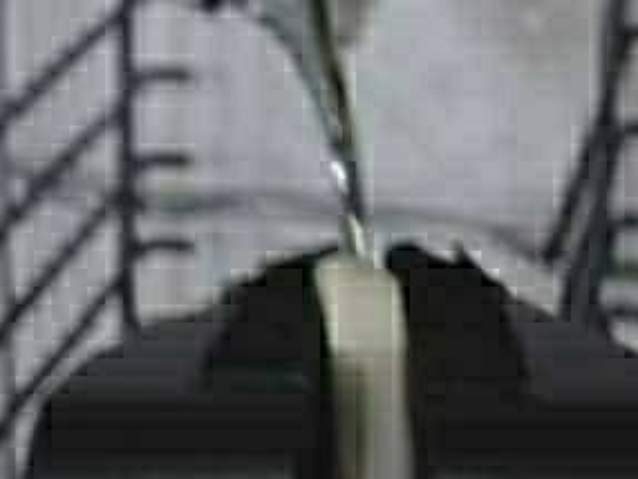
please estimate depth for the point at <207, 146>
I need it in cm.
32.1 centimeters
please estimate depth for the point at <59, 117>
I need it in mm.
335 millimeters
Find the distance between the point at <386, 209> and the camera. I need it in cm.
31.1 centimeters
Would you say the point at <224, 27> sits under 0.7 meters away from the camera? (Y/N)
Y
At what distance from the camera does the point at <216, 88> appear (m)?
0.317 meters
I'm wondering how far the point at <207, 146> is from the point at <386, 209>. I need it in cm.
4.2 centimeters
